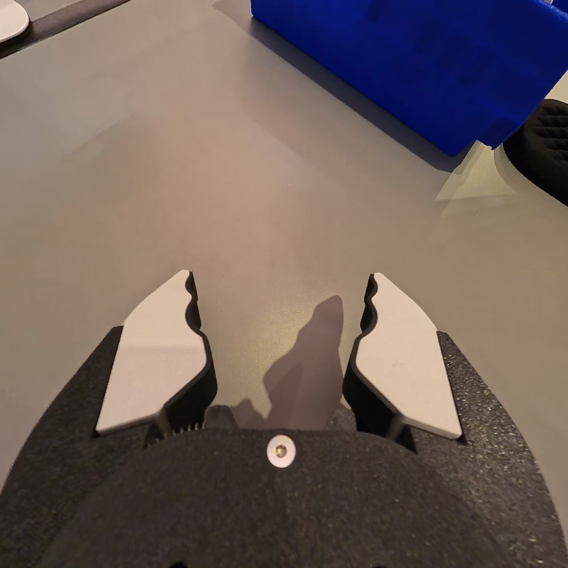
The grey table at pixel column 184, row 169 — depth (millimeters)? 186 millimeters
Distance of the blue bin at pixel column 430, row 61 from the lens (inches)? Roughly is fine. 8 inches
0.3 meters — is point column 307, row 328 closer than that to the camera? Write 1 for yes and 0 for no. 1
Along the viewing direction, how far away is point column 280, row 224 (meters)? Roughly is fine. 0.18 meters
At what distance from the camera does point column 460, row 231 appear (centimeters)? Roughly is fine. 21 centimeters
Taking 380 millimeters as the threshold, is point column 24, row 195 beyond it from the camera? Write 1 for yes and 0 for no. 0
